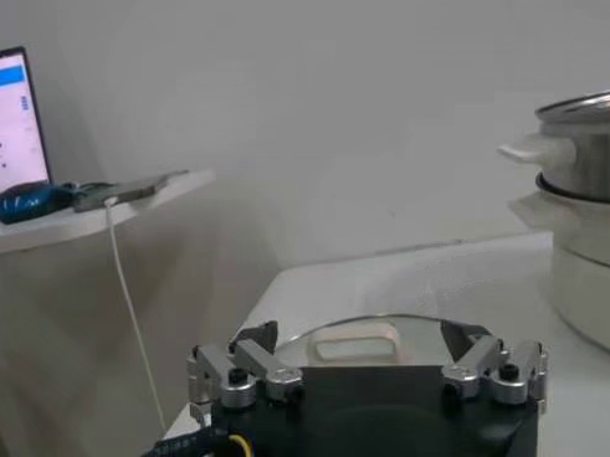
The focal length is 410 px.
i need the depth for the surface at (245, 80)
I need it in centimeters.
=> 71.4
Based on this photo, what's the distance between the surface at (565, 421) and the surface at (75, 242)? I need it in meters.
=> 0.909
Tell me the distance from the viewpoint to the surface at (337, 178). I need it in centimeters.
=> 72.3
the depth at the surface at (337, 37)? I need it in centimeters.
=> 66.1
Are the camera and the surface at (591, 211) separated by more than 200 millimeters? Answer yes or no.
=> Yes.
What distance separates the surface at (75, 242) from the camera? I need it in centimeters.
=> 88.9
